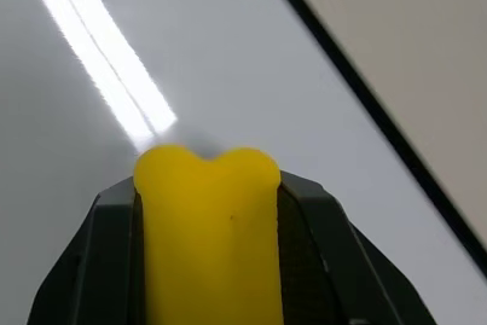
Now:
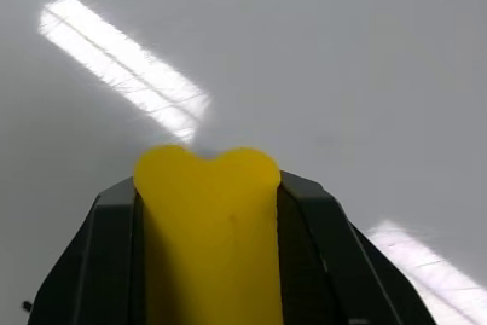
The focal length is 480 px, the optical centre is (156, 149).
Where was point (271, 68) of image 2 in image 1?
hidden
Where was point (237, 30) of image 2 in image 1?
hidden
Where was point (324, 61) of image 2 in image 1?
hidden
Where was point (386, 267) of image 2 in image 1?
on the gripper
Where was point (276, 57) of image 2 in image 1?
hidden
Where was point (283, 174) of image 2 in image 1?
on the gripper
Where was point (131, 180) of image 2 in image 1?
on the gripper
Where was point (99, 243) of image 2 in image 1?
on the gripper
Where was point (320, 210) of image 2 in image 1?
on the gripper
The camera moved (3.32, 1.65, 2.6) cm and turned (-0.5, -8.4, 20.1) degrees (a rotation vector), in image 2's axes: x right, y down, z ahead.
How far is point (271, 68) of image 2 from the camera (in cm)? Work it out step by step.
Match in image 1: hidden, so can't triangulate
Estimated depth ~ 11.8 cm
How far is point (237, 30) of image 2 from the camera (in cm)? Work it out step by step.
Match in image 1: hidden, so can't triangulate
Estimated depth ~ 12.1 cm
